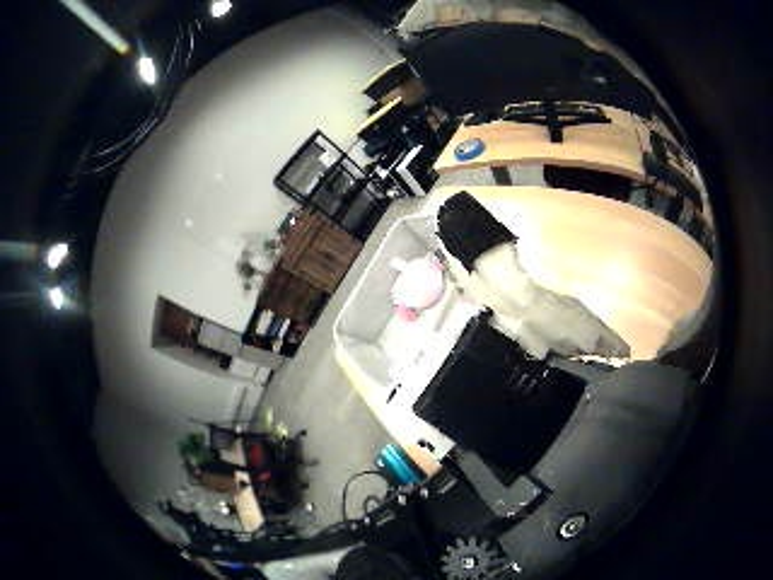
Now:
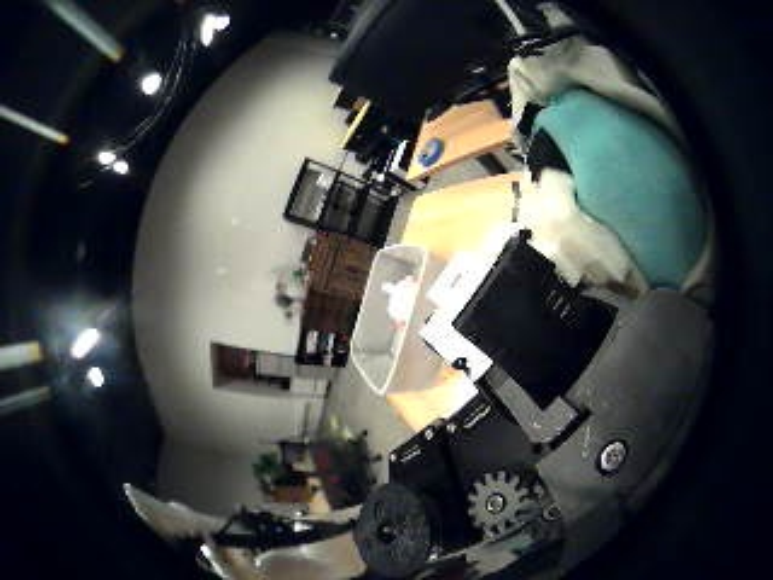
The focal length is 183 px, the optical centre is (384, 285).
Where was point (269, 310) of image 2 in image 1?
[228, 276]
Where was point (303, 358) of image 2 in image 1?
[251, 338]
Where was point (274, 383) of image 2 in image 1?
[214, 358]
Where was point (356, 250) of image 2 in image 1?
[337, 237]
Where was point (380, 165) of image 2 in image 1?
[387, 162]
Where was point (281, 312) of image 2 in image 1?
[240, 282]
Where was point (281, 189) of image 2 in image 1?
[281, 152]
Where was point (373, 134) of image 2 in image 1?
[390, 130]
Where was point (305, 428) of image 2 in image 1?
[238, 415]
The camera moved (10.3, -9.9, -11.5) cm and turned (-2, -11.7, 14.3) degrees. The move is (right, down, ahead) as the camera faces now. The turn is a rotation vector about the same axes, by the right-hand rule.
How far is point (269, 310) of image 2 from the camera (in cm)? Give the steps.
In image 1: (228, 276)
Lens distortion: too large to triangulate
Depth by eye ≈ 239.8 cm
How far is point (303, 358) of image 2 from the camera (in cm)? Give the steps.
In image 1: (251, 338)
Lens distortion: too large to triangulate
Depth by eye ≈ 268.1 cm
